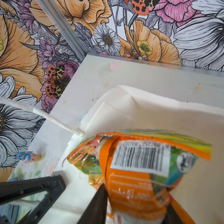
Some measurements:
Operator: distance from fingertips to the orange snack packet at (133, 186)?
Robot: Approx. 0.028 metres.
